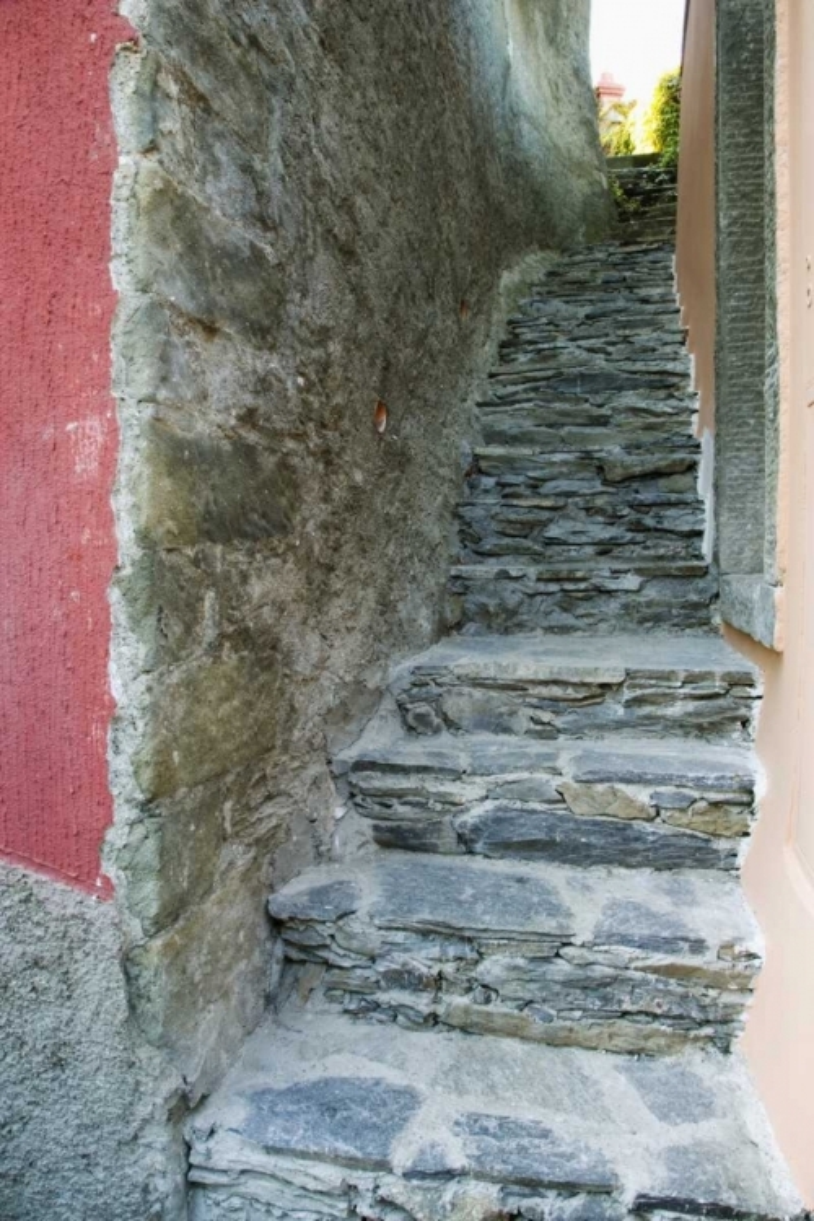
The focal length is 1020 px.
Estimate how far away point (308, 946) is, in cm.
188.3
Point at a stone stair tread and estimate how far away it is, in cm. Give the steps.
Pixel: (533, 901)
Edges: (279, 891), (752, 920)
Apparent span = sqrt((752 - 279)^2 + (920 - 891)^2) = 474 px
Actual span: about 88.4 cm
Distance from the camera = focal length * actual span / apparent span = 1020 * 88.4 / 474 = 190.2 cm
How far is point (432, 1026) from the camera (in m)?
1.831
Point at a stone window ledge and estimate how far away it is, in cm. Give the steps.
Pixel: (754, 608)
Edges: (730, 577), (782, 650)
Apparent span = sqrt((782 - 730)^2 + (650 - 577)^2) = 90 px
Actual span: about 17.8 cm
Distance from the camera = focal length * actual span / apparent span = 1020 * 17.8 / 90 = 201.7 cm
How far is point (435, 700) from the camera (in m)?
2.430
